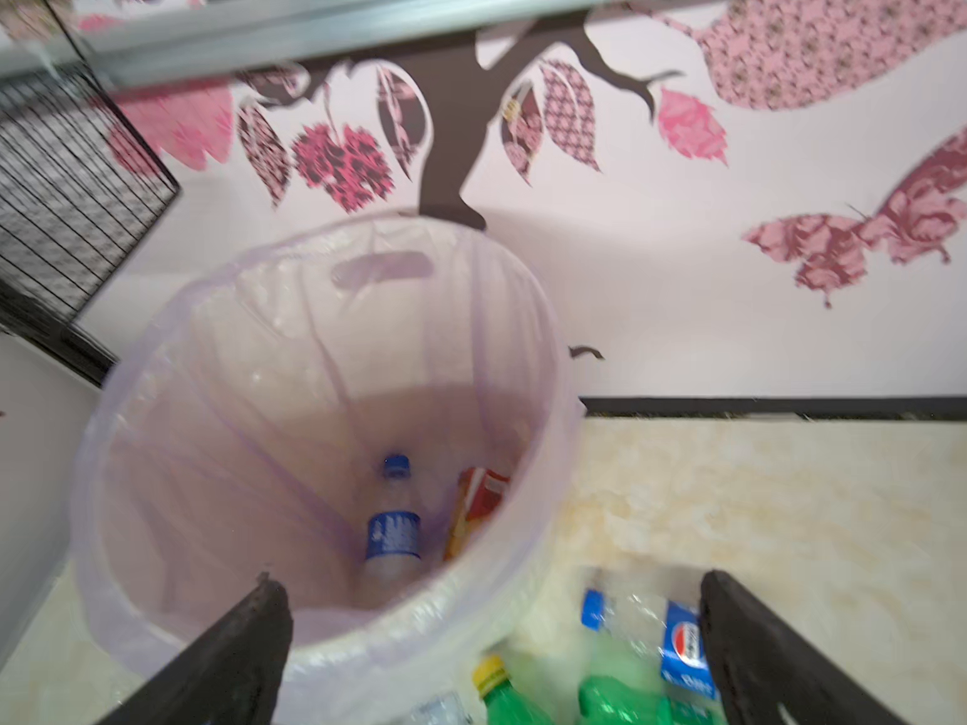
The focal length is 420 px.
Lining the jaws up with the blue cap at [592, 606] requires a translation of 9.3 cm right and 27.2 cm down.
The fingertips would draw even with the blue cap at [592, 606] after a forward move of 18.2 cm.
